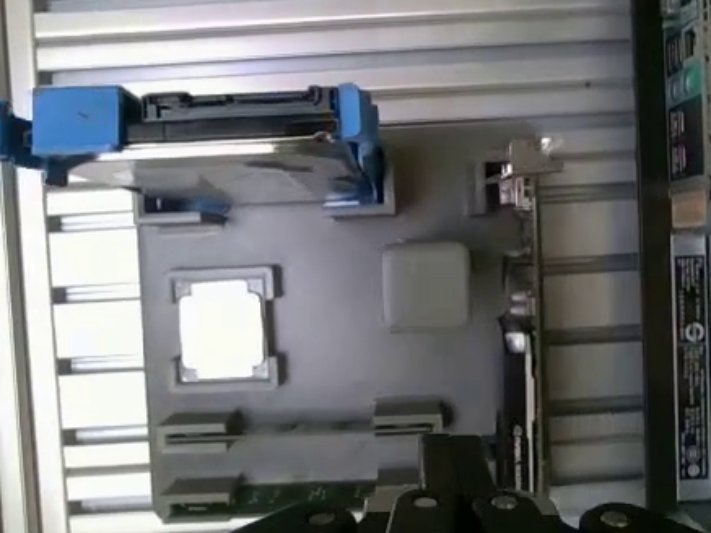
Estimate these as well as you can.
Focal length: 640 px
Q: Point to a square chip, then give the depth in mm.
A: (223, 332), 337 millimeters
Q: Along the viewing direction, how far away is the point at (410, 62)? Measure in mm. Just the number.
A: 350
